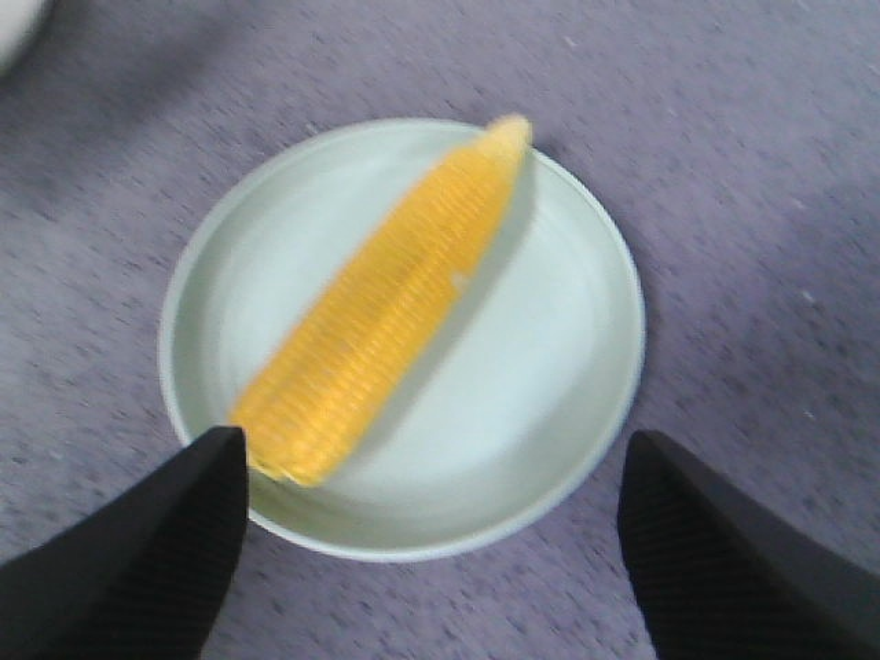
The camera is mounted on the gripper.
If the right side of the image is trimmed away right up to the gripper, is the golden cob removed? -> no
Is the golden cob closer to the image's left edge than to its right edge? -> yes
